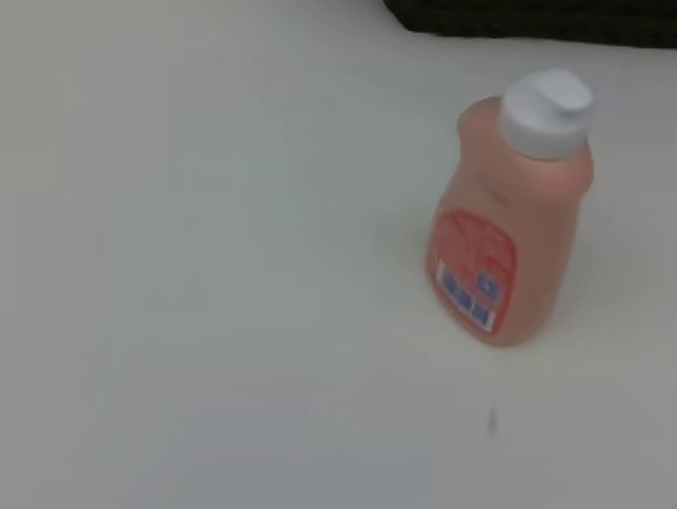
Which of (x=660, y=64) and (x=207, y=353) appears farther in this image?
(x=660, y=64)

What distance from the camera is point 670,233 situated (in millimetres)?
475

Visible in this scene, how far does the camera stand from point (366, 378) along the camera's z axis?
42.2 centimetres

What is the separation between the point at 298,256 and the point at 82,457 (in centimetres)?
11.5

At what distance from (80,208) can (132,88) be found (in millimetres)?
67

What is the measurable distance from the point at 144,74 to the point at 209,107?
0.03 m

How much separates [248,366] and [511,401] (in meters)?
0.10

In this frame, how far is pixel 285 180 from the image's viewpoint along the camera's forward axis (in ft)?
1.55

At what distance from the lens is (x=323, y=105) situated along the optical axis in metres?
0.50

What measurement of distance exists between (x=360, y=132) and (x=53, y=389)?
0.556 feet

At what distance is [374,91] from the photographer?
19.96 inches

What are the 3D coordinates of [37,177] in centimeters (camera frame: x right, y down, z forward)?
(-11.8, -3.0, 46.2)

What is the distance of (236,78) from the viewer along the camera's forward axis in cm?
50.4

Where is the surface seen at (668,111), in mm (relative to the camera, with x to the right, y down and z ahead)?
(143, -62, 516)

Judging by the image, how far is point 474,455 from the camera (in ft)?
1.33

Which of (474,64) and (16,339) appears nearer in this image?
(16,339)

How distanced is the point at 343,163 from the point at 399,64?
64mm

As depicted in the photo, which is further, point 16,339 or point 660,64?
point 660,64

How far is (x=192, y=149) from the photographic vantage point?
478 mm

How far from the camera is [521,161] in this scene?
1.199ft

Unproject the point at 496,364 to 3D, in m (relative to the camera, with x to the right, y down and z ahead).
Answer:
(0.058, 0.041, 0.430)
